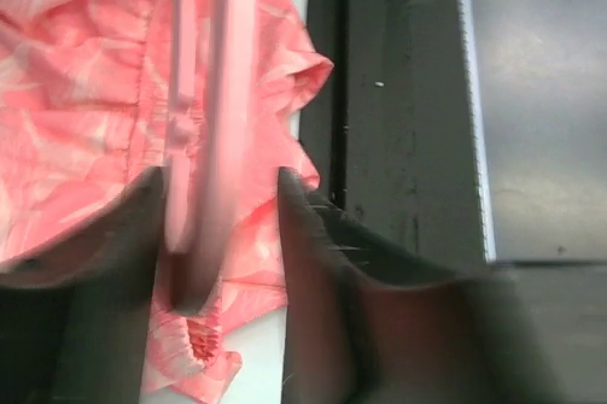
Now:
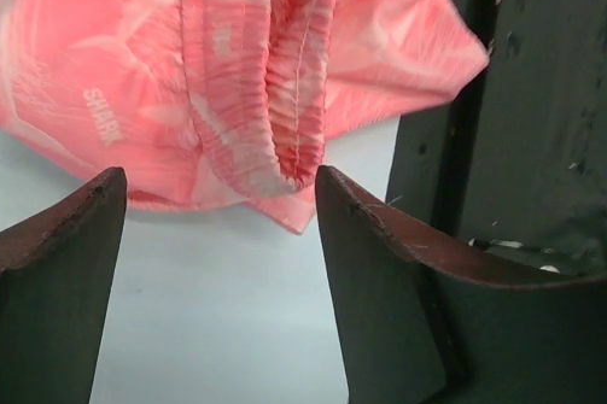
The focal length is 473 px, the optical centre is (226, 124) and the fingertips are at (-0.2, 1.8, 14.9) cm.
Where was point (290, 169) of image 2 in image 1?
[201, 353]
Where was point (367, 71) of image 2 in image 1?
[256, 276]
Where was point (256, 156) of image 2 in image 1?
[177, 345]
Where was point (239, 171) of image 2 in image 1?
[166, 358]
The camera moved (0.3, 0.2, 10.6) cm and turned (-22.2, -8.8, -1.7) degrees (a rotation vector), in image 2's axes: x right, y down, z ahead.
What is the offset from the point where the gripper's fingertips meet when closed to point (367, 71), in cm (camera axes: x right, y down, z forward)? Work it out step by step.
In image 1: (256, 276)
Lens distortion: small
With the camera's turn undone = (256, 276) rotated by (22.2, 8.8, 1.7) degrees = (326, 90)
Parallax in x = 326 - 367 = -41 px
Pixels from centre = 326 - 226 = 100 px
Depth = (focal length * move right - pixels from centre * move ahead) / parallax = (473 * 0.3 - 100 * 10.6) / (-41) = (141.9 - 1060) / (-41) = -918.1 / (-41) = 22.4 cm
Right of the camera = (x - centre x) * depth / focal length = (367 - 226) * 22.4 / 473 = 6.7 cm
Down from the camera = (y - centre y) * depth / focal length = (71 - 124) * 22.4 / 473 = -2.5 cm
Offset = (right, down, depth) - fingertips = (6.7, -2.5, 22.4) - (-0.2, 1.8, 14.9) = (6.9, -4.3, 7.5) cm
Between the fingers? no
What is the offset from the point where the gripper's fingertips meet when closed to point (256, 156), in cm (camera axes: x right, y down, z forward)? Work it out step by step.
In image 1: (177, 345)
Lens distortion: small, but the parallax is too slight for a reliable depth
Depth ≈ 18.2 cm
Right of the camera = (x - centre x) * depth / focal length = (256 - 226) * 18.2 / 473 = 1.2 cm
Down from the camera = (y - centre y) * depth / focal length = (156 - 124) * 18.2 / 473 = 1.2 cm
Offset = (right, down, depth) - fingertips = (1.2, 1.2, 18.2) - (-0.2, 1.8, 14.9) = (1.4, -0.6, 3.3) cm
Between the fingers? no
